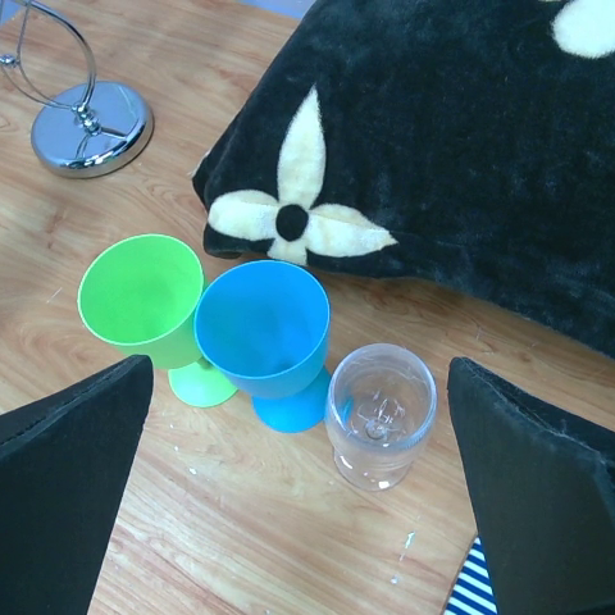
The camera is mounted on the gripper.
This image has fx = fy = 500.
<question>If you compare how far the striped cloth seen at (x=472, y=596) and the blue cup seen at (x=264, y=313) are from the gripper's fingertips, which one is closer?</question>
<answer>The blue cup.</answer>
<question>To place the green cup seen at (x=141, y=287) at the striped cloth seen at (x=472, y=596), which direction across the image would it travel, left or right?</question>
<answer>Right.</answer>
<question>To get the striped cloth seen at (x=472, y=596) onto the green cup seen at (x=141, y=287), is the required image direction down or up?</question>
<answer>Up.</answer>
